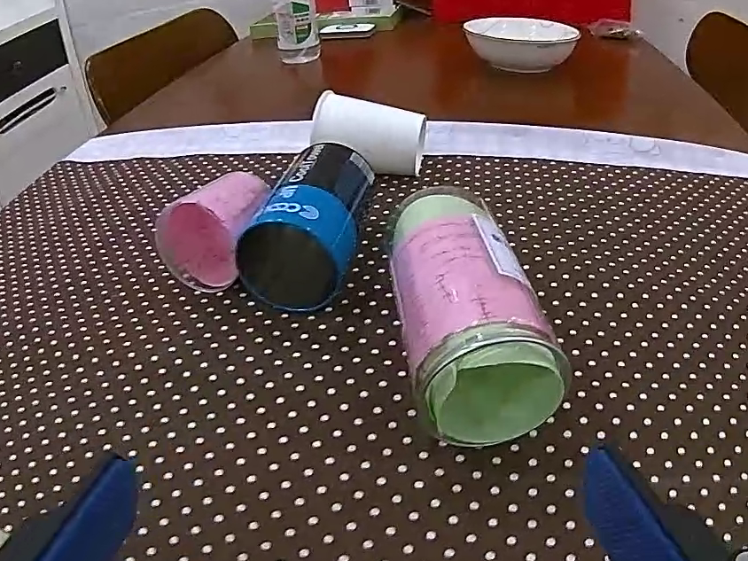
The estimate for the length of the pink cup is 3.2 inches.
Comparing how far the pink cup and the white ceramic bowl are from the camera, the nearer is the pink cup.
